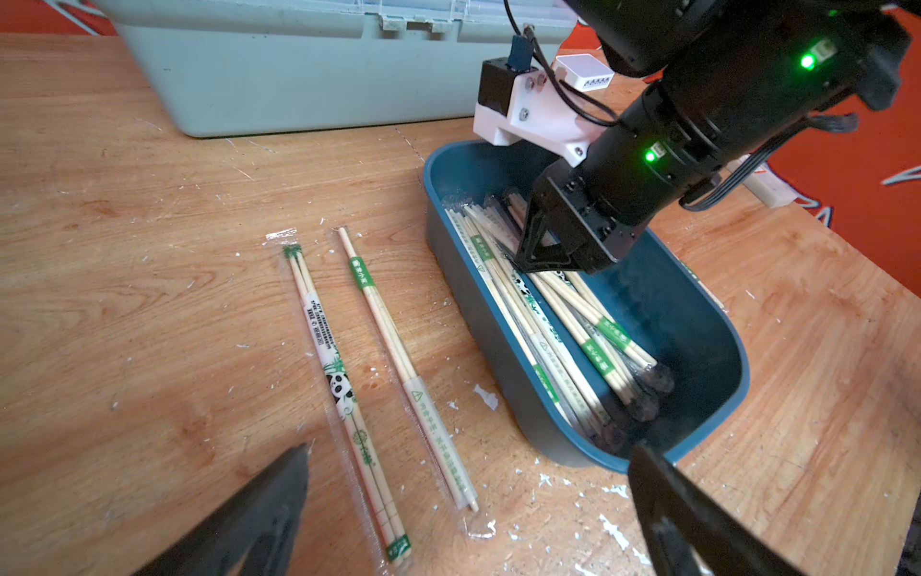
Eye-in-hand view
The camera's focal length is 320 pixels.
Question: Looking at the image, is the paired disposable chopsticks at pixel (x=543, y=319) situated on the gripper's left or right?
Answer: right

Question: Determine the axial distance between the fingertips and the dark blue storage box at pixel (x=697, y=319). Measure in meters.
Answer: 0.139

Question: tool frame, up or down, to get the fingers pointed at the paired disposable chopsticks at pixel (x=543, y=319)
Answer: down

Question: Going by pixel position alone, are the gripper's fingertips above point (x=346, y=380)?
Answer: no

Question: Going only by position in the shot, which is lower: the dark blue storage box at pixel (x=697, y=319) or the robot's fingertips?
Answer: the robot's fingertips

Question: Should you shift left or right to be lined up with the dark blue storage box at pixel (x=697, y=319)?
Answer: right

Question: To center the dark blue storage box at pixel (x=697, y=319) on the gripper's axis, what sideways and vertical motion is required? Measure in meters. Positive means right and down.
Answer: [0.174, 0.046]

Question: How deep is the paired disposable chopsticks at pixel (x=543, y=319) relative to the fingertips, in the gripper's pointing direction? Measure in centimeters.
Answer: 15.3

